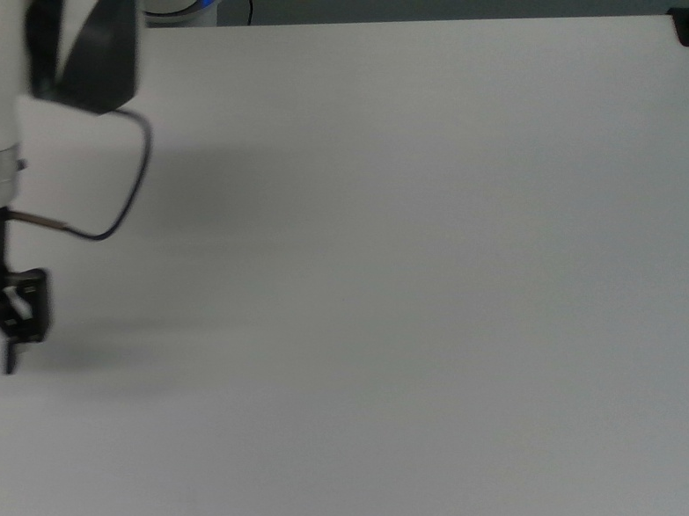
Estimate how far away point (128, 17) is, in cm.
58.1
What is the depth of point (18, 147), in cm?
56.8
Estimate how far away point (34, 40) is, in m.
0.576
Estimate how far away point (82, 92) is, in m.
0.608
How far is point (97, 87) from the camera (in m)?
0.601
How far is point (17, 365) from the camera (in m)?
0.679
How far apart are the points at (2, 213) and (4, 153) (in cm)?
5.6
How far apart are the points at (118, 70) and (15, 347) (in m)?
0.246
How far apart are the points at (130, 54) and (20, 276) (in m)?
0.195
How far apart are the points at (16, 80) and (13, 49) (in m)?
0.022
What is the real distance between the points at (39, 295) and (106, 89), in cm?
17.2
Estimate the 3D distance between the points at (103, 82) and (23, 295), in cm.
17.9
